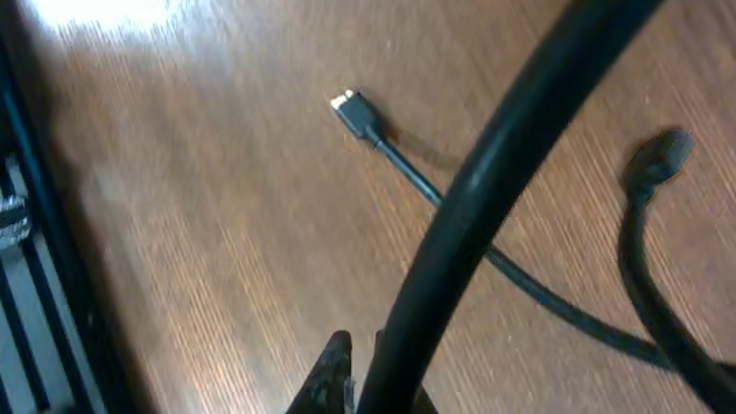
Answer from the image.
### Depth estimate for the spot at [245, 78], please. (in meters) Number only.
0.231

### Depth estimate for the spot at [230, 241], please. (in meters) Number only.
0.227

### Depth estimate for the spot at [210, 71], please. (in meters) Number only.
0.233

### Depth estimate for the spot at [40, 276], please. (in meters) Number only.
0.220

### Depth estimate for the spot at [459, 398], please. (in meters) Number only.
0.208

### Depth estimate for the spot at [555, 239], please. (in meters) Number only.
0.207

